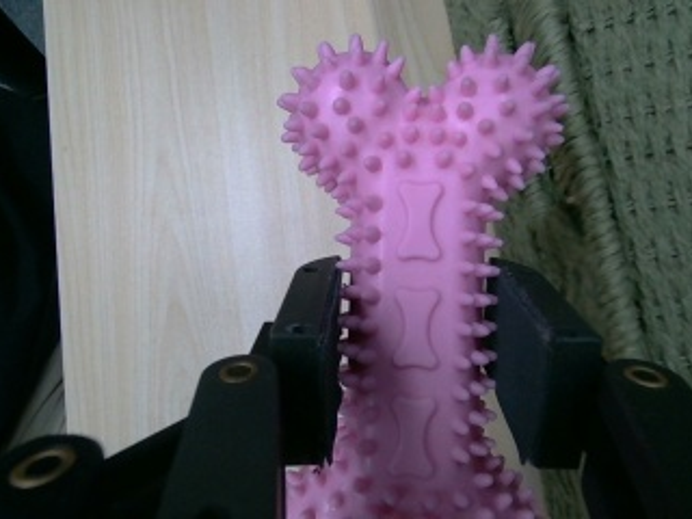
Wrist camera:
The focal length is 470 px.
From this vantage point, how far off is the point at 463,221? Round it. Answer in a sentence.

The camera is separated from the point at 463,221 by 0.07 m.

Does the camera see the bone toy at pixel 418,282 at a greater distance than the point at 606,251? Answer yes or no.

no

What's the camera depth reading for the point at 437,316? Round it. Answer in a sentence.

The point at 437,316 appears at a camera distance of 0.07 m.

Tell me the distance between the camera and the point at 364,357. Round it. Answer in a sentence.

The point at 364,357 appears at a camera distance of 0.08 m.

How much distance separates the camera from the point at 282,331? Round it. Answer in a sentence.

The point at 282,331 has a depth from the camera of 0.07 m.

